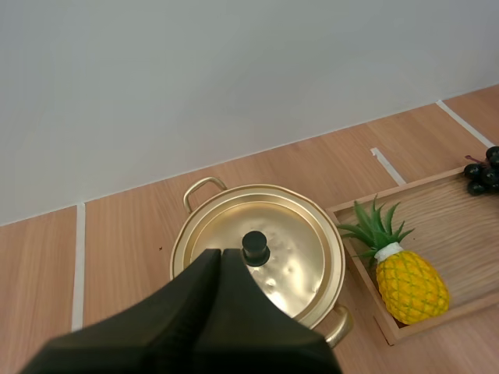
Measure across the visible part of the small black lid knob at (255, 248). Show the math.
True size ≈ 3.5 cm
Edges: (250, 231), (260, 265)
Size in the image = √((260 - 250)² + (265 - 231)²) = 35 px
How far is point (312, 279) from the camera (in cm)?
28.3
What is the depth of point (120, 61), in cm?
32.0
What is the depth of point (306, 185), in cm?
44.1
